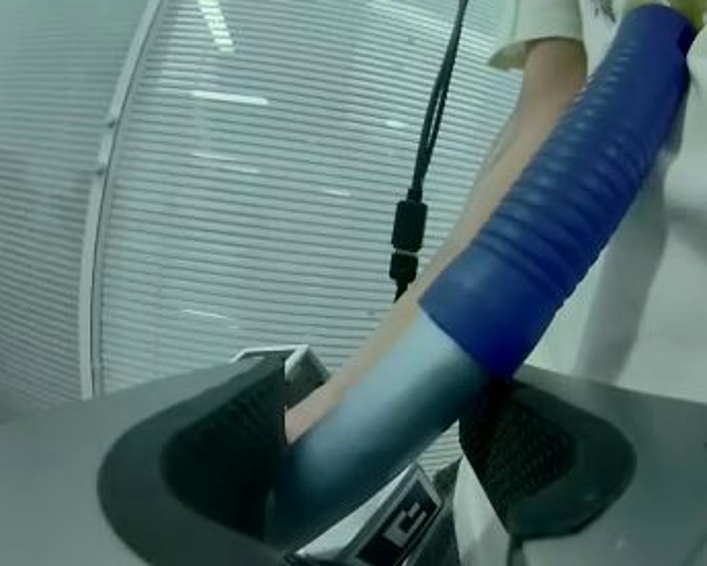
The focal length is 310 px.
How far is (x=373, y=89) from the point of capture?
2.257 feet

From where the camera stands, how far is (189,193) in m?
0.669

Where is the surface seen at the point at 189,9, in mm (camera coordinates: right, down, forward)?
(-467, -711, 573)

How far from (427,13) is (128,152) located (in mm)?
924

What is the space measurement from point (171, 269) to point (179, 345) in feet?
0.618

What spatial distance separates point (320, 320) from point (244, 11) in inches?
33.36

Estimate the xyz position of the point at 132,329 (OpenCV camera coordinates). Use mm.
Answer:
(-551, 138, 707)

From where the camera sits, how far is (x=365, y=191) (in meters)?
0.732

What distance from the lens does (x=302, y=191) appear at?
2.322 ft

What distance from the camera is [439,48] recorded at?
0.692 m

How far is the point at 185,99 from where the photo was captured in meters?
0.624

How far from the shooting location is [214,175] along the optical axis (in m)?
0.670

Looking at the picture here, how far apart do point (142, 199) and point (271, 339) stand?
1.516ft

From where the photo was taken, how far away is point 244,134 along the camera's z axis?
66.3 centimetres
